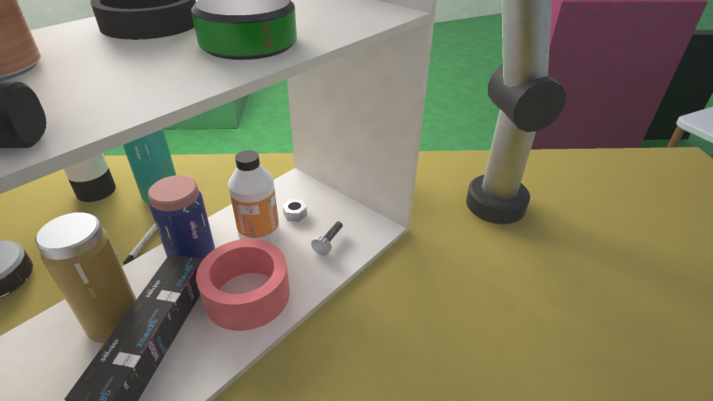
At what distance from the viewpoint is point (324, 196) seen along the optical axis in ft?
2.386

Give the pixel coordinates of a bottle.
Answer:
(253,199)

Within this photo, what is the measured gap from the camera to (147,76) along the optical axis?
337 millimetres

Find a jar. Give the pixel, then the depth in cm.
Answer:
(181, 217), 53.9 cm

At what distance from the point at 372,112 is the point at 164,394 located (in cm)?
41.1

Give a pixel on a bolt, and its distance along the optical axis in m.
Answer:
(323,242), 0.603 m

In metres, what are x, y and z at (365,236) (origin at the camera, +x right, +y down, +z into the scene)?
(0.013, 0.053, 0.653)

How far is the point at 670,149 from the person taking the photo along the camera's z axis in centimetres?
87.3

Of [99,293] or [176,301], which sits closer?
[99,293]

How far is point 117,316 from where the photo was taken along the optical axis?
1.603 feet

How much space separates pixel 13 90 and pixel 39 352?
15.08 inches

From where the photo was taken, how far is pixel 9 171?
23.8 centimetres

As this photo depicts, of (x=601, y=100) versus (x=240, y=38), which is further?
(x=601, y=100)

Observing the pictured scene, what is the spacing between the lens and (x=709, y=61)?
2121 mm

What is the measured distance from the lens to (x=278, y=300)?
529mm

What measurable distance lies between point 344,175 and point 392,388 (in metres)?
0.335

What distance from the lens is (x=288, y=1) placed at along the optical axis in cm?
37.6

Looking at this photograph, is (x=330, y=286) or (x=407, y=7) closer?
(x=407, y=7)

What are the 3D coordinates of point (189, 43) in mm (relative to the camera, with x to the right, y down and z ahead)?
(-147, -138, 395)

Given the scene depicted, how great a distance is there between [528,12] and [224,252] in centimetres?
45.7
